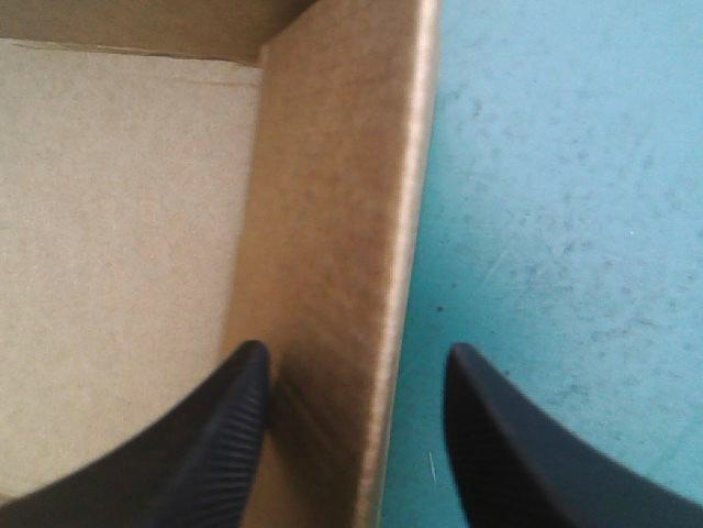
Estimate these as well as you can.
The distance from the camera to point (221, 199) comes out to 0.204 metres.
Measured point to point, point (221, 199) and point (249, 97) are 0.039 metres apart.
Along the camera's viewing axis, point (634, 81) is 0.181 metres out.
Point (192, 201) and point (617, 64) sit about 0.157 metres from each other.
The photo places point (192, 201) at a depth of 0.206 metres.
